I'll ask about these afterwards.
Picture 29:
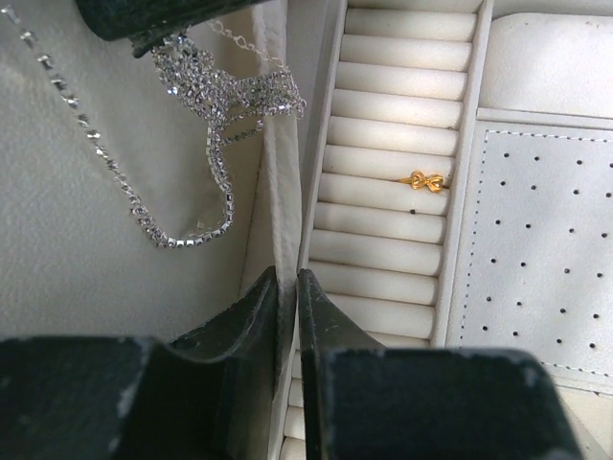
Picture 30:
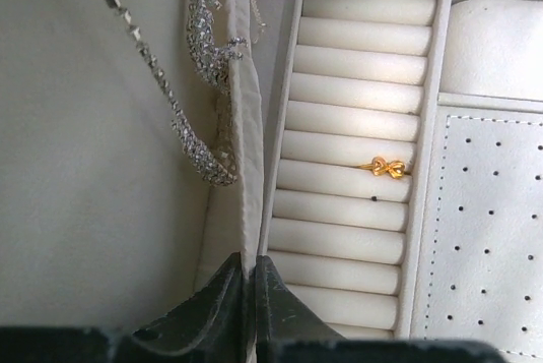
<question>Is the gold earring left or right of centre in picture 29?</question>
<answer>right</answer>
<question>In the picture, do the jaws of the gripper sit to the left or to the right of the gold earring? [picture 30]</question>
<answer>left</answer>
